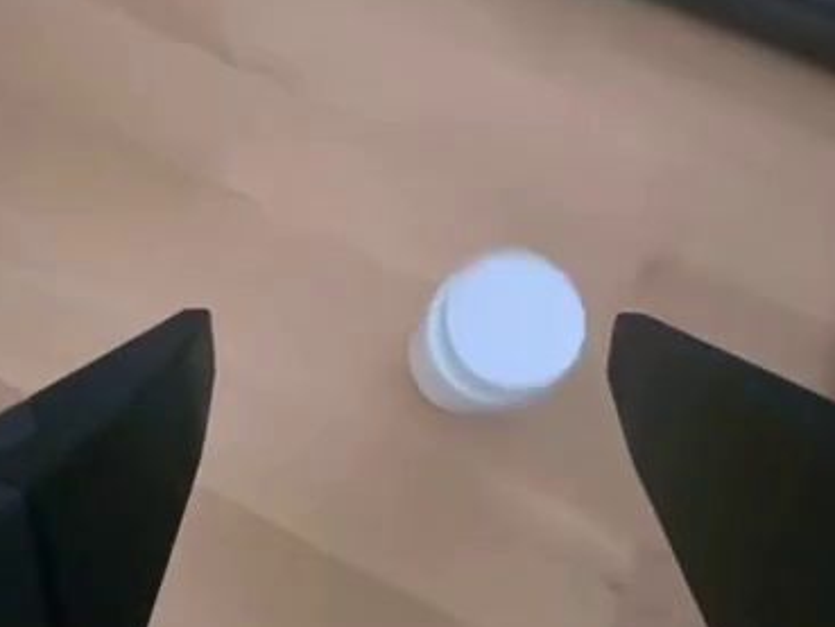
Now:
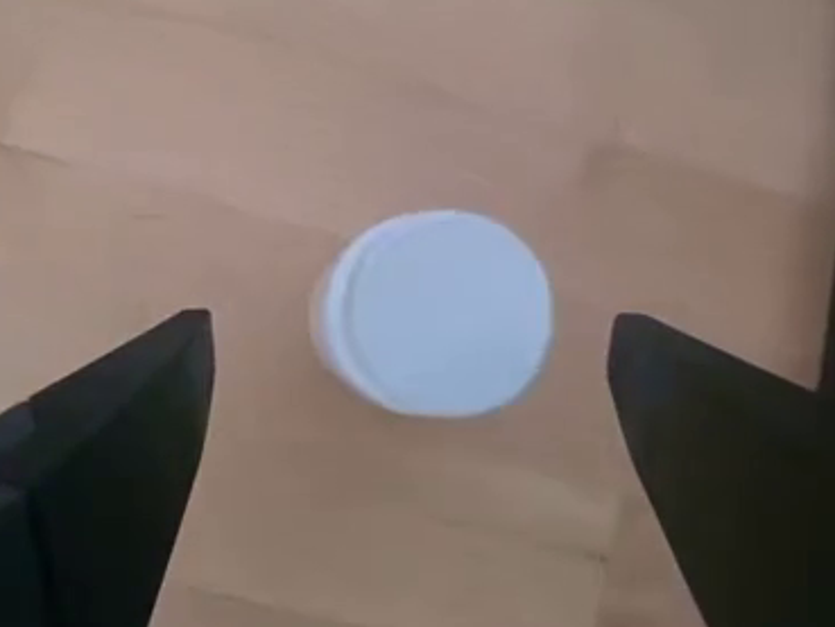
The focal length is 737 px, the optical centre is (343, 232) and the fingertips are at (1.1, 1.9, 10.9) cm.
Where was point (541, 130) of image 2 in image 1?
[614, 239]
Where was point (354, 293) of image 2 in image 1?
[447, 309]
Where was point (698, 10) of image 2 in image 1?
[754, 169]
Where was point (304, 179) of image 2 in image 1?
[423, 246]
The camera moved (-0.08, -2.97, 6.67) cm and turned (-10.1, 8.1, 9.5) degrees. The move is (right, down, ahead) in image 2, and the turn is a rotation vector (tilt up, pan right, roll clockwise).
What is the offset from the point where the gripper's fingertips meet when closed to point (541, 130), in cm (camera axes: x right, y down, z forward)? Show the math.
Match in image 1: (614, 239)
Lens distortion: small
Corrected for the turn = (614, 239) rotated by (10.1, -8.1, -9.5) degrees = (492, 75)
Shift in y = 75 - 130 = -55 px
Pixels from centre = 75 - 232 = -157 px
Depth = (focal length × move down - pixels from centre × move ahead) / shift = (737 × (-2.97) - (-157) × 6.67) / (-55) = (-2188.89 - (-1047.19)) / (-55) = -1141.7 / (-55) = 20.8 cm
Right of the camera = (x - centre x) × depth / focal length = (541 - 343) × 20.8 / 737 = 5.6 cm
Down from the camera = (y - centre y) × depth / focal length = (130 - 232) × 20.8 / 737 = -2.9 cm
Offset = (right, down, depth) - fingertips = (5.6, -2.9, 20.8) - (1.1, 1.9, 10.9) = (4.5, -4.8, 9.9) cm
Would the fingertips close on that exact spot? no
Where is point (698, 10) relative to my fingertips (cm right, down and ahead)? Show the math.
Match in image 1: (754, 169)
Lens distortion: small
Corrected for the turn = (754, 169) rotated by (10.1, -8.1, -9.5) degrees = (614, -14)
Shift in x = 614 - 698 = -84 px
Pixels from centre = 614 - 343 = 271 px
Depth = (focal length × move right - pixels from centre × move ahead) / shift = (737 × (-0.08) - 271 × 6.67) / (-84) = (-58.96 - 1807.57) / (-84) = -1866.53 / (-84) = 22.2 cm
Right of the camera = (x - centre x) × depth / focal length = (698 - 343) × 22.2 / 737 = 10.7 cm
Down from the camera = (y - centre y) × depth / focal length = (10 - 232) × 22.2 / 737 = -6.7 cm
Offset = (right, down, depth) - fingertips = (10.7, -6.7, 22.2) - (1.1, 1.9, 10.9) = (9.6, -8.6, 11.3) cm
Would the fingertips close on that exact spot? no
